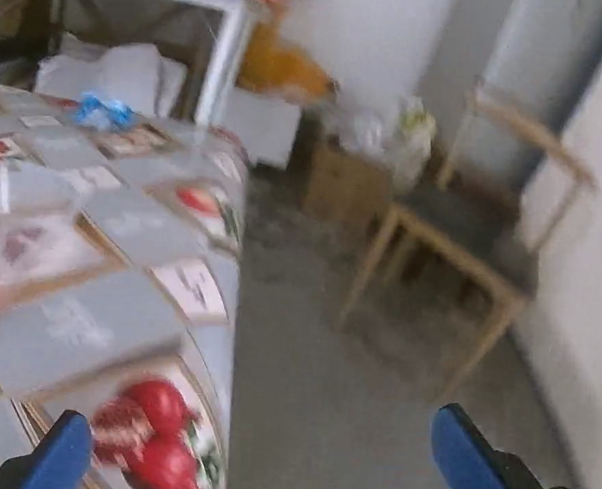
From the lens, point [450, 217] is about 1.005 m away.
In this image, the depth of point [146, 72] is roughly 1.371 m.
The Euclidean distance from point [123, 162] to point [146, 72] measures 1.083 m.
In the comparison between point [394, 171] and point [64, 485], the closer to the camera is point [64, 485].
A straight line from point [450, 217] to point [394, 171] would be 0.669 m long.
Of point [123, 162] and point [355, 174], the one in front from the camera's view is point [123, 162].
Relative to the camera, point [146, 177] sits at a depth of 0.469 m.
